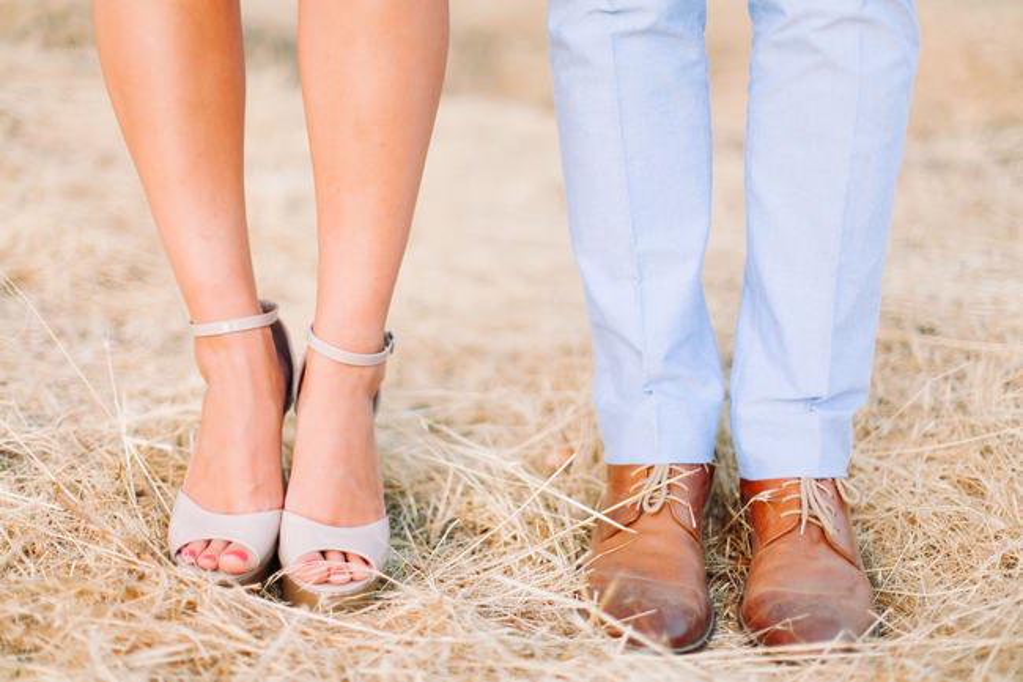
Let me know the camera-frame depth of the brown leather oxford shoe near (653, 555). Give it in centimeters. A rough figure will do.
approximately 89cm

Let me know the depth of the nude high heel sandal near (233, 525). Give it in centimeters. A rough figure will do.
approximately 88cm

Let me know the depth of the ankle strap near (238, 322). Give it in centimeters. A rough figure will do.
approximately 91cm

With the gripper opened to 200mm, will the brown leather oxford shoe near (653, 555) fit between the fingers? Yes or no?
yes

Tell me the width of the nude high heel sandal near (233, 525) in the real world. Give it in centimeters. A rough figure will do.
approximately 7cm

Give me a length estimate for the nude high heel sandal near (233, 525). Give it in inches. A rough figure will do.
approximately 9in

